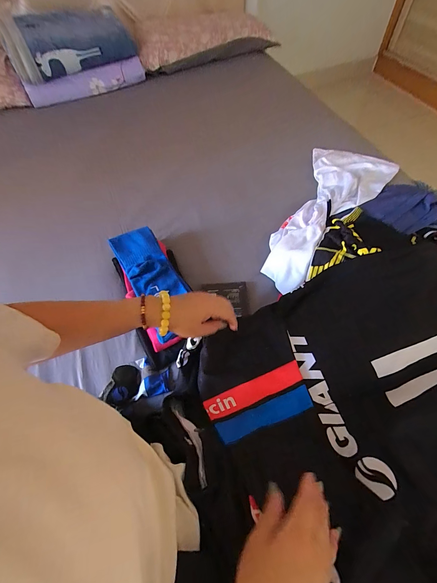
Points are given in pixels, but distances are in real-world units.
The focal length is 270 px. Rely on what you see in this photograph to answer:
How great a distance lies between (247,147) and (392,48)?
56.50 inches

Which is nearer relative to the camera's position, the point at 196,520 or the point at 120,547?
the point at 120,547

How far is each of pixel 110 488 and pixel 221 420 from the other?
0.845 feet

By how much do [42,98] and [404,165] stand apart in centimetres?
203.5

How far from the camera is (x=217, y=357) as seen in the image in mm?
512

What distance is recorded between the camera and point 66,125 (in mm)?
1219

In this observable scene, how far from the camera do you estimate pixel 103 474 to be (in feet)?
0.67

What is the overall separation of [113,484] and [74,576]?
2.05 inches

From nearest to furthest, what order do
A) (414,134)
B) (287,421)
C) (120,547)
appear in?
(120,547), (287,421), (414,134)

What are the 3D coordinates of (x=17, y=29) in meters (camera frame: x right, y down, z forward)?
(-0.912, -1.183, 1.231)

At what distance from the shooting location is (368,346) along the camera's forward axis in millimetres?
487

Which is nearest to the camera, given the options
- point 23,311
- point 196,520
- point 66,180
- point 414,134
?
point 196,520

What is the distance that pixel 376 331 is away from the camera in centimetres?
49.6

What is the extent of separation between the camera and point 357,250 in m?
0.56

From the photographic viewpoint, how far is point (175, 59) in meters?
1.19

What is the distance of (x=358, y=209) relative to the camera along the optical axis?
2.233ft

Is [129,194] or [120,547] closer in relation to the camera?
[120,547]

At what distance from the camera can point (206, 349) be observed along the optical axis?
0.51 meters

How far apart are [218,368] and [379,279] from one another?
0.36 m

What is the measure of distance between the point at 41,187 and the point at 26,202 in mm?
144

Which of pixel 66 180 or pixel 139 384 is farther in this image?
pixel 66 180

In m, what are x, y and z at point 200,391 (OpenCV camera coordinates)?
(-0.032, 0.180, 0.480)

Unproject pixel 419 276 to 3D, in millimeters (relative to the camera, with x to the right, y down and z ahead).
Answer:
(392, -28, 520)
